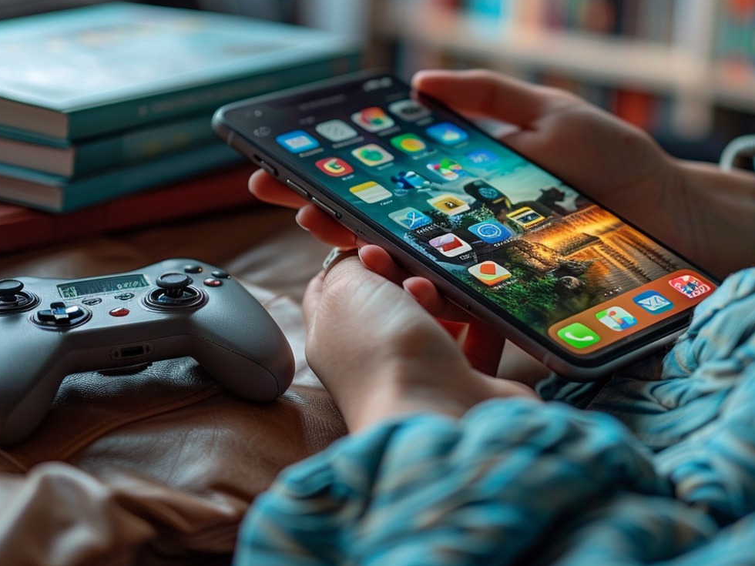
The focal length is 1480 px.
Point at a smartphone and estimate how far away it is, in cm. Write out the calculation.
Position in the image: (472, 220)
Edge pixels: (250, 98), (681, 331)
Apparent span = √((681 - 250)² + (331 - 98)²) = 490 px
Physical span ≈ 14.5 cm
Depth = focal length × physical span / apparent span = 1480 × 14.5 / 490 = 43.8 cm
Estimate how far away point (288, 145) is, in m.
0.446
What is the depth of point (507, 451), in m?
0.308
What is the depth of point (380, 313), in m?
0.379
